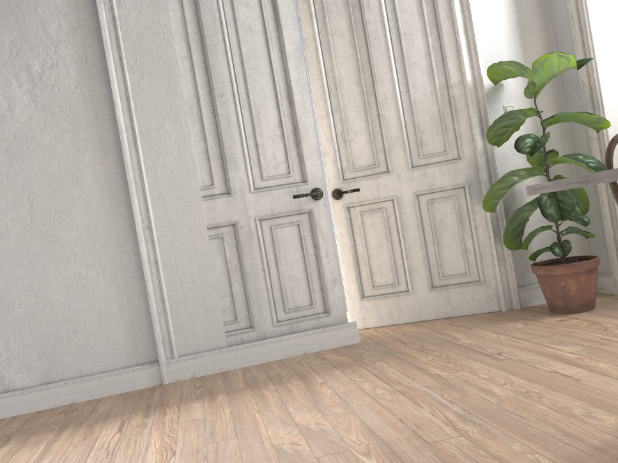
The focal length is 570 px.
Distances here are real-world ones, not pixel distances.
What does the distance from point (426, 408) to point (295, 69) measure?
2324mm

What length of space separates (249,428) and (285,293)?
1.37 metres

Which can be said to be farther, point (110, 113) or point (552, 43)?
point (552, 43)

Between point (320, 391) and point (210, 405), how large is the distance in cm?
55

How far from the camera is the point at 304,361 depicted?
11.0 feet

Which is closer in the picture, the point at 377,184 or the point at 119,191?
the point at 119,191

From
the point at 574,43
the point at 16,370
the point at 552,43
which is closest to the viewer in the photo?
the point at 16,370

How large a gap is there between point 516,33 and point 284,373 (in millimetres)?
2787

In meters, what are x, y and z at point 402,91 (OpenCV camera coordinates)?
(0.65, -0.98, 3.97)

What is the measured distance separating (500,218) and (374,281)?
96cm

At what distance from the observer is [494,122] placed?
3.70 metres

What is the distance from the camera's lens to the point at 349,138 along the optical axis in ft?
13.3

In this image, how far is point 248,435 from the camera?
223cm

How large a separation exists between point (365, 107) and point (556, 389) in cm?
244

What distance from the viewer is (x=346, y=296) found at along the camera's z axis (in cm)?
410

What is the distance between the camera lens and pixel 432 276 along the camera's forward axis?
156 inches

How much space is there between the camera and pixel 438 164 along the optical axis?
12.8 ft

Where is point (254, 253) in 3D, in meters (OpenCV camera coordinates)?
(-0.35, 0.14, 3.55)

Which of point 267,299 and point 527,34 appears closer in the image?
point 267,299

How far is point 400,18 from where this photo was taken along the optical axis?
3.96 metres

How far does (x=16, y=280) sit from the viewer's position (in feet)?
10.7

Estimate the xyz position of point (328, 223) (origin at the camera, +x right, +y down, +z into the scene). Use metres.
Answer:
(0.13, -0.05, 3.66)

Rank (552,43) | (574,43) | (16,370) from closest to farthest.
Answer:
(16,370) < (574,43) < (552,43)
